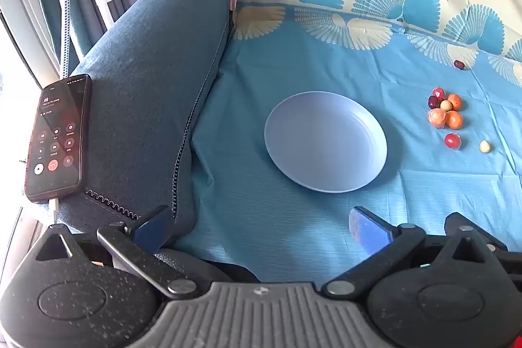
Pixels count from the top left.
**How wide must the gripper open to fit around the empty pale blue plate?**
20.2 cm

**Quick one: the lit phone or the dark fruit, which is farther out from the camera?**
The dark fruit

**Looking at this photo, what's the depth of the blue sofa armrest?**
34.0 cm

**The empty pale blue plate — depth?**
43.5 cm

